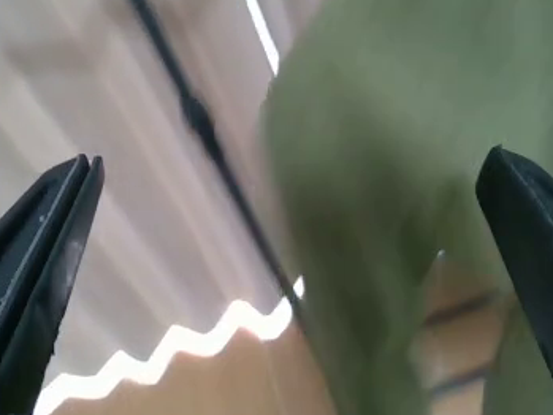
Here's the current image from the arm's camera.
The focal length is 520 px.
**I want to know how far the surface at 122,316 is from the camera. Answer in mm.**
1148

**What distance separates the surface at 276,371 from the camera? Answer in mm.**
1225

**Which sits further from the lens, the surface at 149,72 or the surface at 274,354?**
surface at 274,354

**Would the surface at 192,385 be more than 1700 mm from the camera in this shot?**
No.

